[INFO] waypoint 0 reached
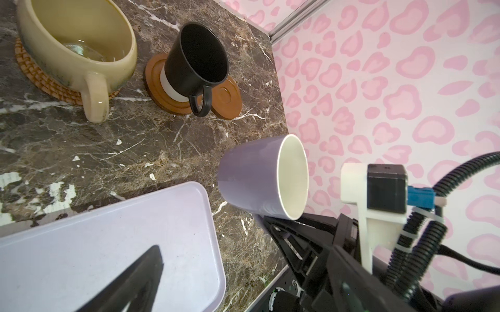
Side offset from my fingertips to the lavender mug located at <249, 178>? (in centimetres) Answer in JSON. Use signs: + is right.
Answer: {"right_cm": 0.8}
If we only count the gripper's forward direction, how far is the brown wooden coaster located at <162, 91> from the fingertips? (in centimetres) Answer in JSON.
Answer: {"value_cm": 27.0}
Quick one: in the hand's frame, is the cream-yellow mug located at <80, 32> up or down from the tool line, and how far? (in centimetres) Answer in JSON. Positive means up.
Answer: {"up_cm": 12.1}
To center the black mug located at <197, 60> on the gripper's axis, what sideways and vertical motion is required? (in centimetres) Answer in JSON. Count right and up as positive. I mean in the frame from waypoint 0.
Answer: {"right_cm": -8.1, "up_cm": 9.1}
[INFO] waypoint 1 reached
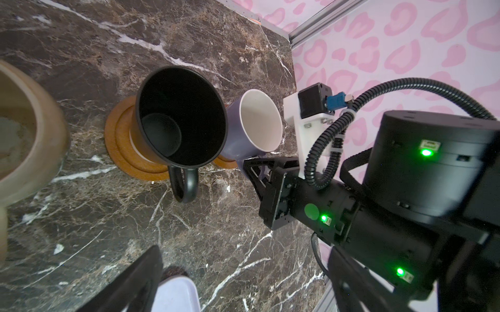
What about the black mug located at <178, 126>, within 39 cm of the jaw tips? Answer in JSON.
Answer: {"value": true}
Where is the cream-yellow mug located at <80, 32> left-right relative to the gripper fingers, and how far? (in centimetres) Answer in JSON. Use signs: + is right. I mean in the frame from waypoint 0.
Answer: {"right_cm": -21.2}
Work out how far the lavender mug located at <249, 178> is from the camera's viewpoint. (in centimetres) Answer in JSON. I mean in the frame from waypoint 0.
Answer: {"value_cm": 18.6}
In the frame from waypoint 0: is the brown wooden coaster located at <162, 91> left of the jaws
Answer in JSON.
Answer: {"value": true}
